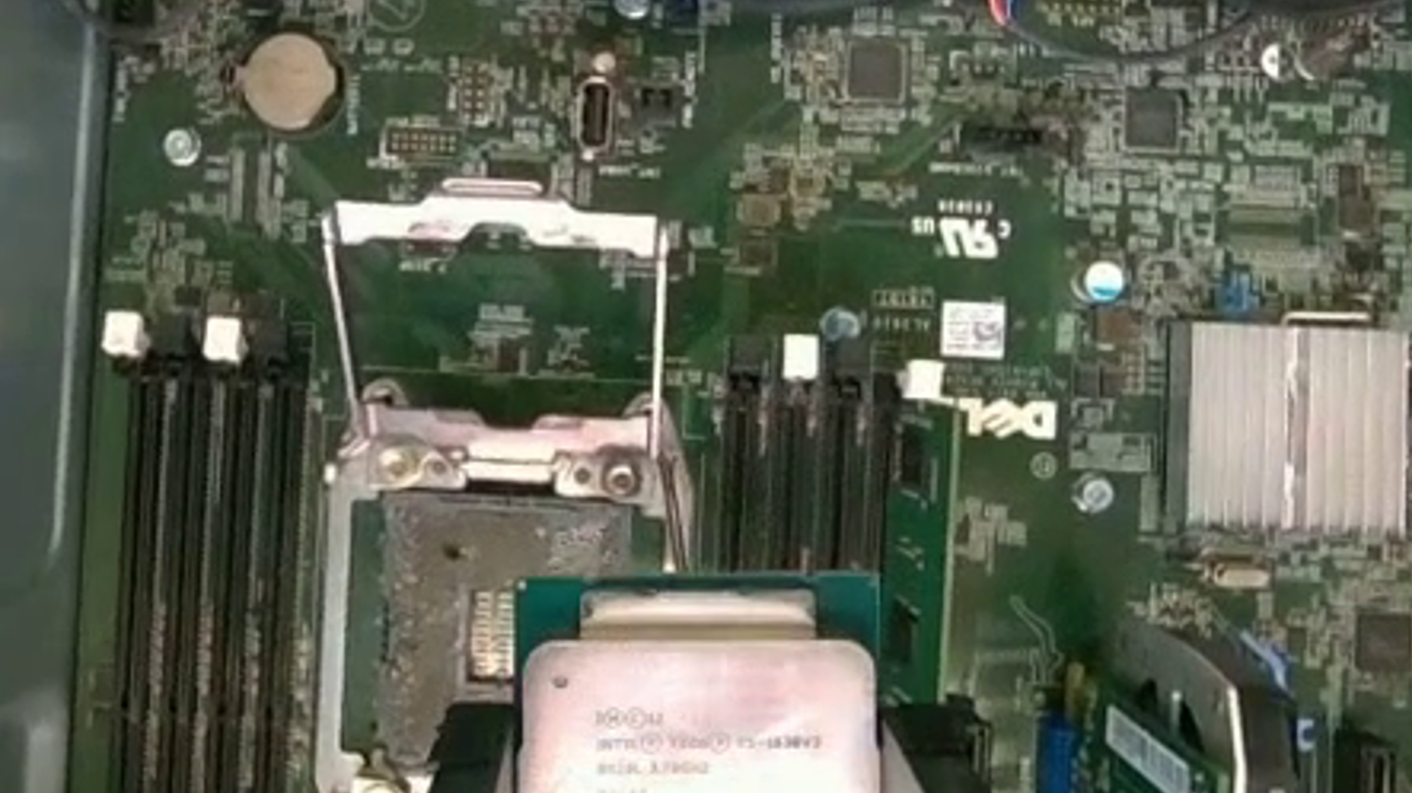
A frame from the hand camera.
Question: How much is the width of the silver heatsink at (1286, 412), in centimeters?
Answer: Probably around 5 centimeters.

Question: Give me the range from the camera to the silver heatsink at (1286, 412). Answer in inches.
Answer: Its depth is about 10 inches.

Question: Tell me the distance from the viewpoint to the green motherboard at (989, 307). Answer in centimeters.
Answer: Approximately 26 centimeters.

